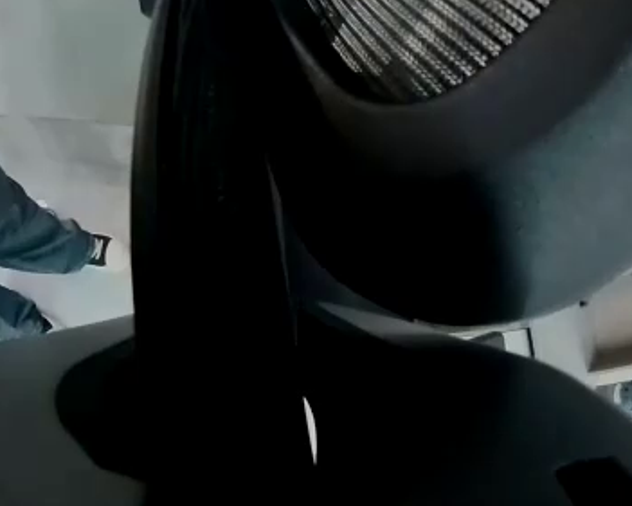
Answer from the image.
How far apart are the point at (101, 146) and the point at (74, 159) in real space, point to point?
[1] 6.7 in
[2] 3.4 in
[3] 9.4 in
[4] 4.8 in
1

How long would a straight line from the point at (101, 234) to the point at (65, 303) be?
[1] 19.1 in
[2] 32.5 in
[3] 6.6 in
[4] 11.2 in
4

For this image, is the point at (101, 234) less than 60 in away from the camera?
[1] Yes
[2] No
1

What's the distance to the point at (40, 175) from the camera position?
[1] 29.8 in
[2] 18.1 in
1

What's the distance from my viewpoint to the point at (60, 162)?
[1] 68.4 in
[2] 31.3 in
2

